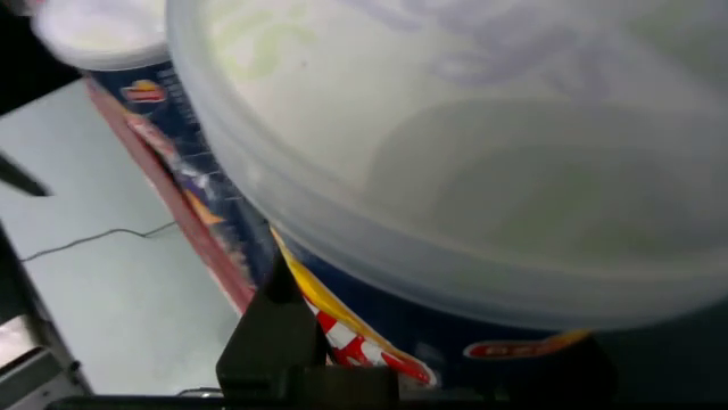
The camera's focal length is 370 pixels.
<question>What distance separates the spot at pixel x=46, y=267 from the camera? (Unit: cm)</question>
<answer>132.2 cm.</answer>
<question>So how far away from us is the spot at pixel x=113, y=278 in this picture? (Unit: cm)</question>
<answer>127.2 cm.</answer>
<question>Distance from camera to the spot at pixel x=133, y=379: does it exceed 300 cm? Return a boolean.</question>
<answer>False</answer>
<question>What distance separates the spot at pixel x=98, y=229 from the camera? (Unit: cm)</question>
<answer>134.9 cm.</answer>
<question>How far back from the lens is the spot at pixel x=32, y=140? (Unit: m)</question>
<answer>1.580 m.</answer>
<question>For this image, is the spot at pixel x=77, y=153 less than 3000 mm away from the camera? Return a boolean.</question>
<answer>True</answer>
